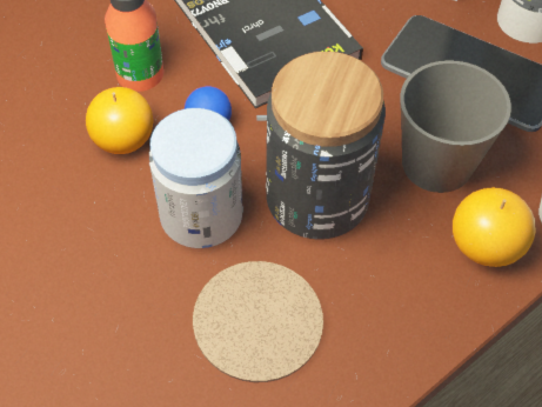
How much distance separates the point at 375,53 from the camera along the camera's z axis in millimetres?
853

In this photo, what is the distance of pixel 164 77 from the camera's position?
836 millimetres

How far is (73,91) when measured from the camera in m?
0.826

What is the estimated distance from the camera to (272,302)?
0.705 metres

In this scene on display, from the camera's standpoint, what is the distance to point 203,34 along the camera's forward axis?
85.9 centimetres

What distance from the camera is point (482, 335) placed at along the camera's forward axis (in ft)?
2.286

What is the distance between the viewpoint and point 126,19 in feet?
2.472

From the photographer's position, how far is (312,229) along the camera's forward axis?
2.370 feet

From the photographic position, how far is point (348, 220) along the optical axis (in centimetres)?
72.1
